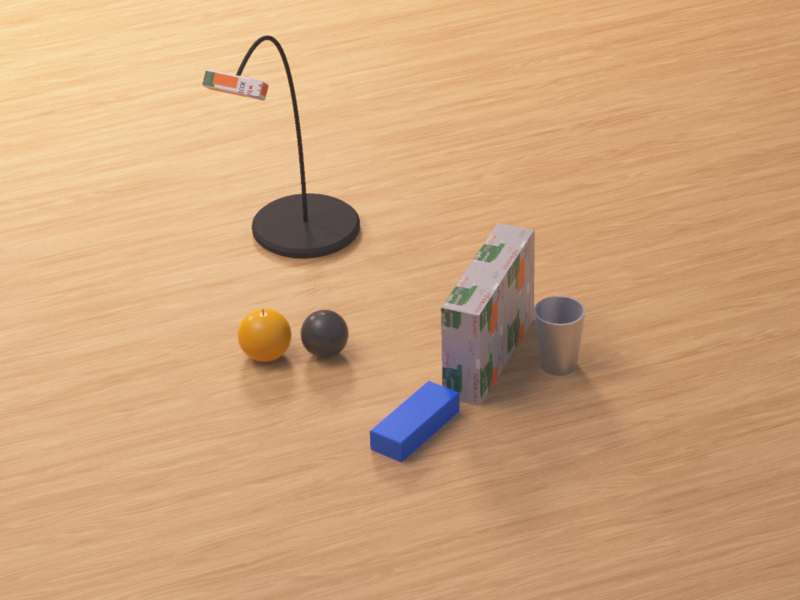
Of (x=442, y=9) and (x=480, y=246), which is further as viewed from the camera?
(x=442, y=9)

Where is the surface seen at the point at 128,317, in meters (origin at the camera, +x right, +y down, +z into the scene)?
(-0.403, 0.027, 4.015)

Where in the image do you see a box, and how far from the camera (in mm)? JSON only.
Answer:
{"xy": [488, 312], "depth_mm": 3764}

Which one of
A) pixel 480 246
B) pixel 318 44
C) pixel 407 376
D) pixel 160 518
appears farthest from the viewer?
pixel 318 44

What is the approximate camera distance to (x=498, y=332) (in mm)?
3829

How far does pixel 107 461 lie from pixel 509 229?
0.670 metres

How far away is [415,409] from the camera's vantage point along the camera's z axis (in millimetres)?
3755

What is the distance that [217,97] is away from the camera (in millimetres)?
4542

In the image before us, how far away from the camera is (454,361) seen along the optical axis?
12.426 feet

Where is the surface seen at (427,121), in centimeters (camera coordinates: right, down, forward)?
(4.6, -29.5, 446.1)

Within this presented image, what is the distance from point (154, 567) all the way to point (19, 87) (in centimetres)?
129.8

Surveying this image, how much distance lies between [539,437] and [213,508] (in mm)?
467

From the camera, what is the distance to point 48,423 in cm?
380.5

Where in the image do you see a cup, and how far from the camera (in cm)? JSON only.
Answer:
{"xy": [559, 333], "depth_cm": 381.8}

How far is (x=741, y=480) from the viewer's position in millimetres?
3666

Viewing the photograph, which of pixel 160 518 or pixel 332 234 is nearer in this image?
pixel 160 518

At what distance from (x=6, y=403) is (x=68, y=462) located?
0.173 metres

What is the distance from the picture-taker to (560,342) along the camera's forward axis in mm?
3828

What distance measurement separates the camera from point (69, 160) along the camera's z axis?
4.385 meters
